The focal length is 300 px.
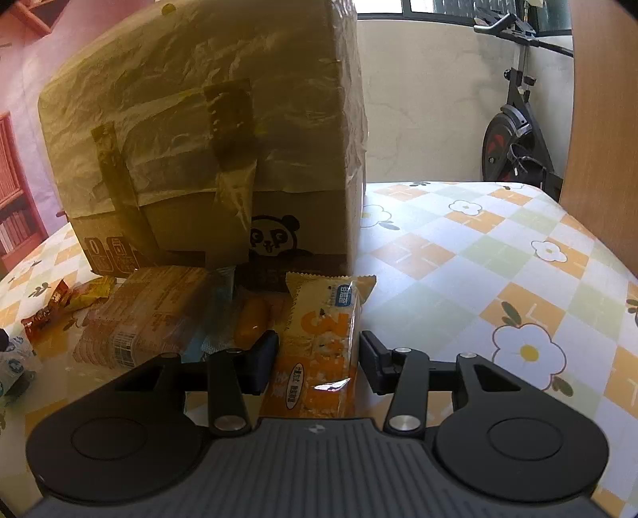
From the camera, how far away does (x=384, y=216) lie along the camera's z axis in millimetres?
312

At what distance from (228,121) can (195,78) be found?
0.035 meters

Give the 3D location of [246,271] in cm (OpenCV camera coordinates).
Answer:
(-5.2, 0.4, 21.5)

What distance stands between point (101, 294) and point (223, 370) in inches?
9.50

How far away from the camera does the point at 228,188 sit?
168mm

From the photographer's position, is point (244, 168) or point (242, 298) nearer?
point (244, 168)

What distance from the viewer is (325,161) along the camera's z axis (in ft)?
0.523

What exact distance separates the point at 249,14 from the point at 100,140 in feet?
0.479

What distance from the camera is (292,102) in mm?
141

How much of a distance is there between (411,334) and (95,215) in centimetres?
28.1

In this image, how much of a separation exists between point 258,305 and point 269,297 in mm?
19

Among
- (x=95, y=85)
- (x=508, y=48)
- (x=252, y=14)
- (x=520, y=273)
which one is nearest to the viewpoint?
(x=252, y=14)

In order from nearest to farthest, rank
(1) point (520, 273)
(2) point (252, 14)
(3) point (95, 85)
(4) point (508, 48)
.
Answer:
1. (2) point (252, 14)
2. (3) point (95, 85)
3. (1) point (520, 273)
4. (4) point (508, 48)

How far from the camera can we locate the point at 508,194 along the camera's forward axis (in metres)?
0.342

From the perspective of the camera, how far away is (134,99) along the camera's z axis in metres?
0.146

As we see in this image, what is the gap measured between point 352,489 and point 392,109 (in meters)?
1.584

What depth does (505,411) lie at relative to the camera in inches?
2.06

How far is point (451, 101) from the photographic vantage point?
4.057ft

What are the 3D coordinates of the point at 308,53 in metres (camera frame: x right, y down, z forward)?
(-0.005, -0.109, 0.124)

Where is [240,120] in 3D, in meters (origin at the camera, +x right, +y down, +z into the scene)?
(-0.044, -0.082, 0.149)

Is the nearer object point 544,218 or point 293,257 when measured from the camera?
point 293,257

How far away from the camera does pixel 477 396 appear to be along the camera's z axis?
2.41 inches

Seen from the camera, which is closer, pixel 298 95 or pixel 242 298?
pixel 298 95
